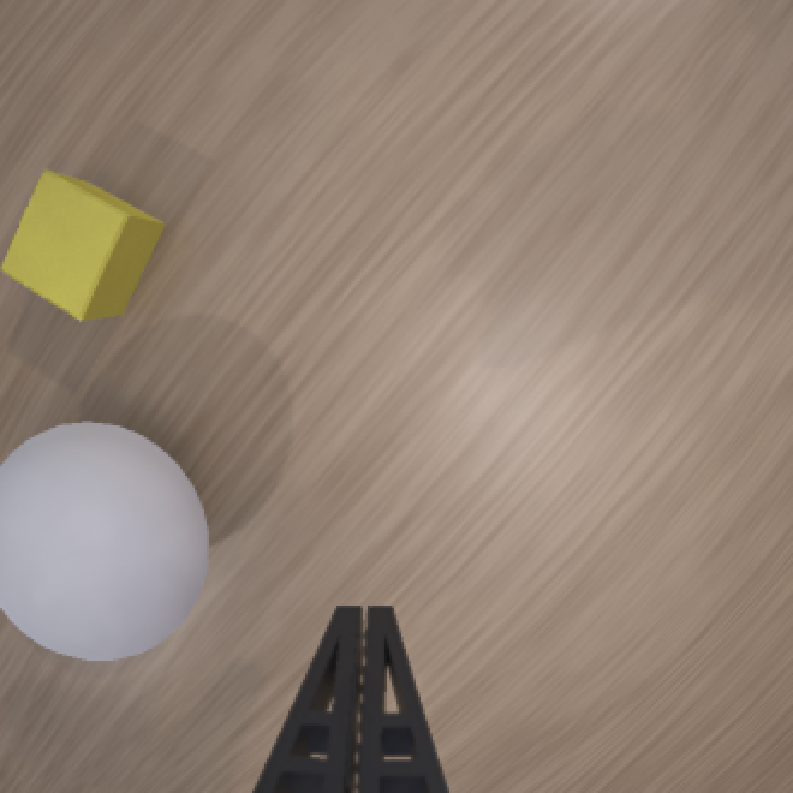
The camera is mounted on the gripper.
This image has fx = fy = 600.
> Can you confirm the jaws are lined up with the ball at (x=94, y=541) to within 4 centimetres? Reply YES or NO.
NO
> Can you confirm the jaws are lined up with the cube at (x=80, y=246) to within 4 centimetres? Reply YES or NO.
NO
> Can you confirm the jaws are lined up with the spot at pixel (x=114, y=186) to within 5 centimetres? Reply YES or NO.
NO
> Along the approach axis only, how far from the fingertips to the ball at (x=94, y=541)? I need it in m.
about 0.011 metres
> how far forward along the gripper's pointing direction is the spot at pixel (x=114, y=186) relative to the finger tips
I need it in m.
about 0.084 metres
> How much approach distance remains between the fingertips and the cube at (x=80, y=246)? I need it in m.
about 0.053 metres
